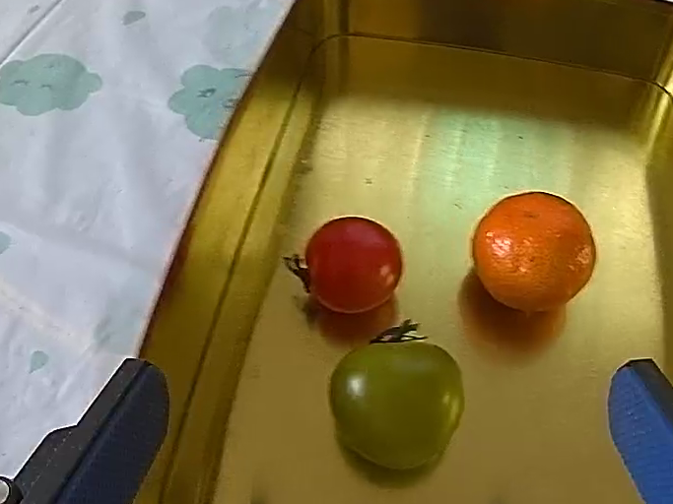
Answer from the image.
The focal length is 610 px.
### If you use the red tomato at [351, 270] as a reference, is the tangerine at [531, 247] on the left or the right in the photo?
Right

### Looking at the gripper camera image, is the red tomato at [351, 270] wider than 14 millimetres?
Yep

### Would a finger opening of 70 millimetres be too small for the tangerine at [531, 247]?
Nope

